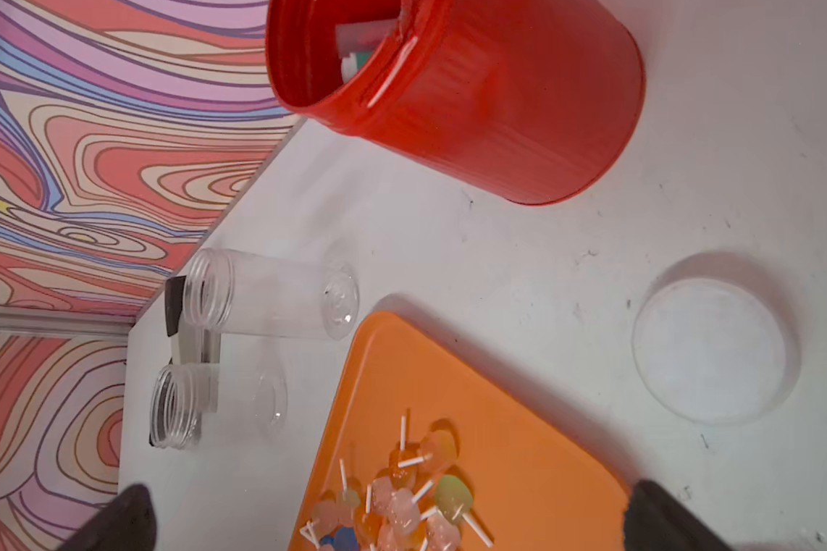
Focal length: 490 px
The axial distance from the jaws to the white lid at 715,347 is 4 in.
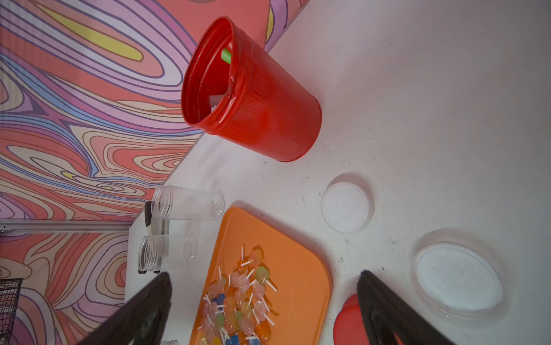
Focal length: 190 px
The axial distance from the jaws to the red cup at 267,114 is 6 in.
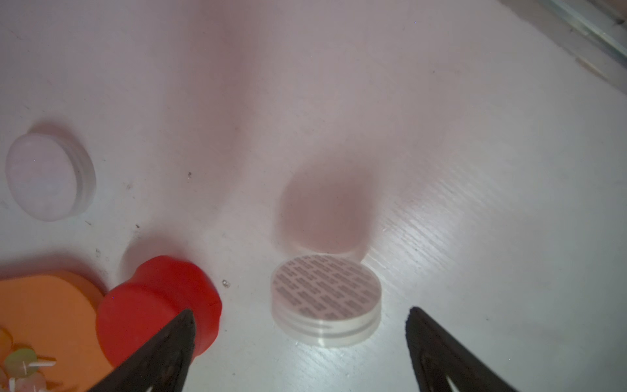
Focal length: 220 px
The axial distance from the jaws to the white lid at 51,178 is 3 in.
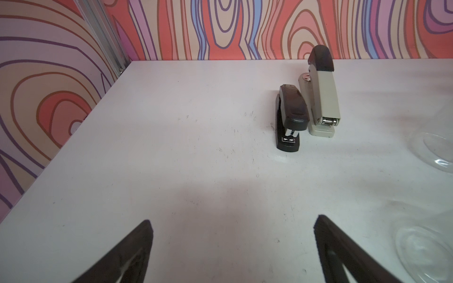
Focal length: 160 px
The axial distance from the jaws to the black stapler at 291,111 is 5 in.
